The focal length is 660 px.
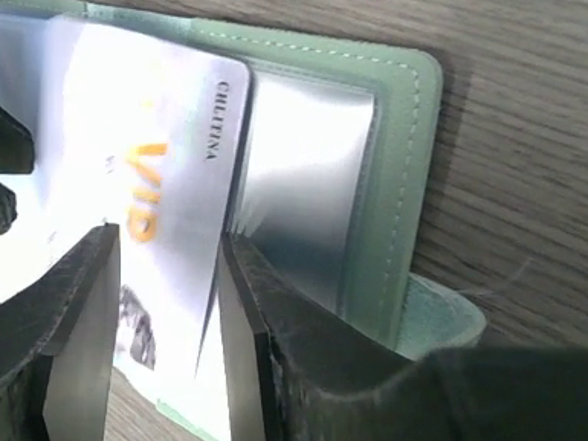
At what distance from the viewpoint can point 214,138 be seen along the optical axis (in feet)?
0.468

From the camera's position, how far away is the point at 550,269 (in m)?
0.121

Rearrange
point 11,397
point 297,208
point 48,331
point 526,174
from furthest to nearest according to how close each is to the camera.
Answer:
1. point 297,208
2. point 526,174
3. point 48,331
4. point 11,397

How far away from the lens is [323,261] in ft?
0.468

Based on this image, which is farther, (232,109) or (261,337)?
(232,109)

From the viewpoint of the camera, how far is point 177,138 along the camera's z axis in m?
0.147

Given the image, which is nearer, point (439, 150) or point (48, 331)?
point (48, 331)

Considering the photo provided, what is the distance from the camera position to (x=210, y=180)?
0.146 m

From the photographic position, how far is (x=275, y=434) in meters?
0.069

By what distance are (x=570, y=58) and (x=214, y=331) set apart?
9.3 centimetres

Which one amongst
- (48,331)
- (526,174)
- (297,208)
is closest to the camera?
(48,331)

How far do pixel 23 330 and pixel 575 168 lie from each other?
3.51 inches

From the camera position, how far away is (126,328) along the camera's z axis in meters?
0.171

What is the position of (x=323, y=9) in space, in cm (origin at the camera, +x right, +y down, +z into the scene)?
(0.6, -4.3, 13.3)

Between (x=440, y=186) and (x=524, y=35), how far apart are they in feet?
0.099

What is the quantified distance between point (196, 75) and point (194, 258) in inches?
1.68

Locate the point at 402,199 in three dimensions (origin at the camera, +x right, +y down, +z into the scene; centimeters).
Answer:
(2.0, -0.4, 13.2)

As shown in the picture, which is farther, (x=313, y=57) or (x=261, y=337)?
(x=313, y=57)

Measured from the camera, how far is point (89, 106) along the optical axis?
15.8cm

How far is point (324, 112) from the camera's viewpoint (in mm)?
135

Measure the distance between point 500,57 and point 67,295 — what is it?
8.2cm

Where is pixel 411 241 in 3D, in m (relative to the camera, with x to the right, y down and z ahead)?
(0.022, 0.004, 0.133)

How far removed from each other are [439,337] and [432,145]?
3.7 centimetres
